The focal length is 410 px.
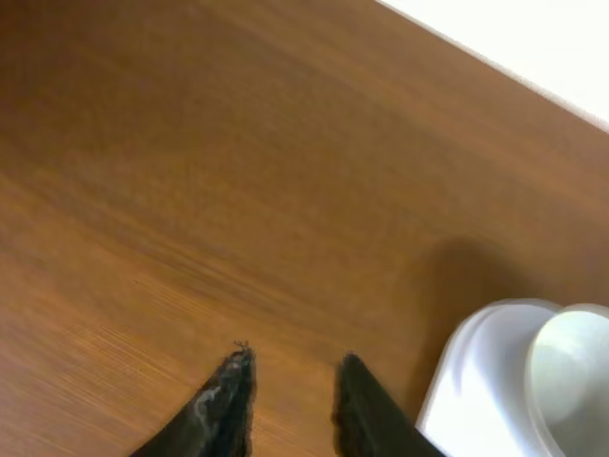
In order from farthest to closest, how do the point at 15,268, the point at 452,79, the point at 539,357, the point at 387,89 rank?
the point at 452,79, the point at 387,89, the point at 539,357, the point at 15,268

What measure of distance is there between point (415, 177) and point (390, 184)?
0.102 feet

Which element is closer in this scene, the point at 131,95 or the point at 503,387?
the point at 503,387

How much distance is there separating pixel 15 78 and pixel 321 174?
286 millimetres

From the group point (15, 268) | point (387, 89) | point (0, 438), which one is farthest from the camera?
point (387, 89)

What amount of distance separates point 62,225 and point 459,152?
386mm

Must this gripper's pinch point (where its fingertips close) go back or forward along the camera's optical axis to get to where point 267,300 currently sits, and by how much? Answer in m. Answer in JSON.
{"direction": "forward", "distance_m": 0.239}

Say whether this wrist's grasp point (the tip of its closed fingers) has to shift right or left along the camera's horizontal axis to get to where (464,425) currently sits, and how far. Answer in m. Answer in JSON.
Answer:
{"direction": "right", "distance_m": 0.121}

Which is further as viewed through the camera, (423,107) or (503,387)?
(423,107)

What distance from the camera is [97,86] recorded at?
37.5cm

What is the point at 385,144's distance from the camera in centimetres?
42.5

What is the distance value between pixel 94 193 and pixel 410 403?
308mm

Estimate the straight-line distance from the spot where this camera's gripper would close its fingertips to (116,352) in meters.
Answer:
0.25

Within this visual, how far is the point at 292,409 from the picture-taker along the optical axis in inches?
12.10

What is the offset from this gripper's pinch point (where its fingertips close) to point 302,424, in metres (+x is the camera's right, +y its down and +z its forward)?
(0.000, 0.112, 0.209)

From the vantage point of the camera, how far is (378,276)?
1.200 feet

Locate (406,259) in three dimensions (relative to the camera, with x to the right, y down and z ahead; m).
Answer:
(0.094, 0.029, 0.378)

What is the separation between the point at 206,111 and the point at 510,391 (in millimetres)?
345

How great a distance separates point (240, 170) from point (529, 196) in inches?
12.16

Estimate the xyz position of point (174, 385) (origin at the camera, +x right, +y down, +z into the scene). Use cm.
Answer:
(-9.4, 11.3, 29.6)

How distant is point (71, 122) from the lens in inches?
14.03

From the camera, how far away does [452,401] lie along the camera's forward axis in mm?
311

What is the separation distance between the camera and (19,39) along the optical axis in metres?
0.38

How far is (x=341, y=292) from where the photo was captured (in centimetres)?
35.2

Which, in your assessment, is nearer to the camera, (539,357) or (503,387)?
(503,387)

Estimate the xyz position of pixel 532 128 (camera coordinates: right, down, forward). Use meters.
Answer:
(0.269, -0.117, 0.484)

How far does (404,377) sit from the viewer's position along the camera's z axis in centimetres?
33.5
